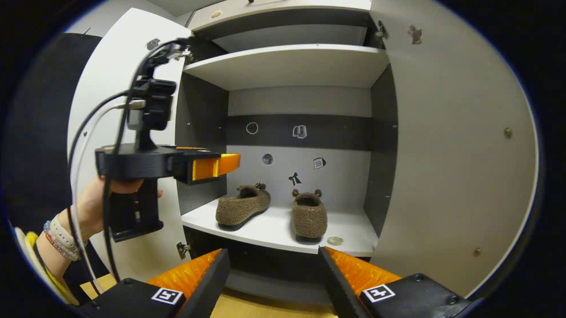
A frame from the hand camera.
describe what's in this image A wide-angle view of an open cabinet with a pair of slippers on a white shelf, with gripper jaws at the bottom and a hand holding another gripper device on the left.
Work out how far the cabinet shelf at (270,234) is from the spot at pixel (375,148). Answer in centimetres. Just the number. 38.1
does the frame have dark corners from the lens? Yes, the corners go black around a rounded fisheye view.
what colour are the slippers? brown
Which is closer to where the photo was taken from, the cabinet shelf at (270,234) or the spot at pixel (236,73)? cabinet shelf at (270,234)
